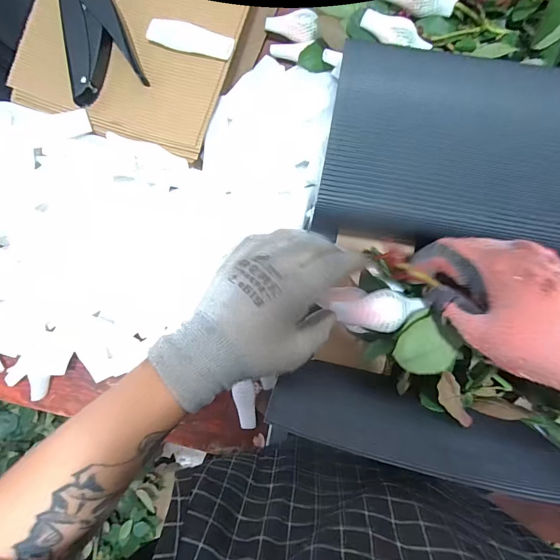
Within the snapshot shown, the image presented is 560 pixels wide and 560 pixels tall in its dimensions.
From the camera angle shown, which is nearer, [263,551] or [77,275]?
[263,551]

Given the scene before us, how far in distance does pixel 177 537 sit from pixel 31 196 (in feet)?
1.228

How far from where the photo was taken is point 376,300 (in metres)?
0.296

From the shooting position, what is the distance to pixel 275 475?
25.5cm

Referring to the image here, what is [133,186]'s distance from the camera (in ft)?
1.260

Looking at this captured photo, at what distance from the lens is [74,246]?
405 mm

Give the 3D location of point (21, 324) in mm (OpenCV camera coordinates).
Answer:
(-303, 52, 435)

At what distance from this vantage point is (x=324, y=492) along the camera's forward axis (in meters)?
0.244

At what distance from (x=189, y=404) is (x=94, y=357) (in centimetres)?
23.3

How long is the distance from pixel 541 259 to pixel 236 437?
1.240ft

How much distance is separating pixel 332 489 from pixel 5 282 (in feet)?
1.342

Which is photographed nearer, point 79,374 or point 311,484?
point 311,484

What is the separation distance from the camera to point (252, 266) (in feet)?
0.843

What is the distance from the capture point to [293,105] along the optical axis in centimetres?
40.6

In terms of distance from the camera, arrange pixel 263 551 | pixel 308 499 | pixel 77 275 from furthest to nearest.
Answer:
pixel 77 275 → pixel 308 499 → pixel 263 551

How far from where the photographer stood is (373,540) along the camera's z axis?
7.58 inches

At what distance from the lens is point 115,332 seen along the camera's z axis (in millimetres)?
427

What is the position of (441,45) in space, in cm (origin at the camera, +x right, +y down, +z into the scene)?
(18.1, -26.2, 41.6)

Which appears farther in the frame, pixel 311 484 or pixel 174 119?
pixel 174 119

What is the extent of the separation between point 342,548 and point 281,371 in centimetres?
10.4

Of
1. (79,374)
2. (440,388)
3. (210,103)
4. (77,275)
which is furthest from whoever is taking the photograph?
(79,374)

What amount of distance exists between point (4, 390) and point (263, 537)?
0.412m

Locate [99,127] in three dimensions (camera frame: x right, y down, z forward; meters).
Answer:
(-0.188, -0.159, 0.389)
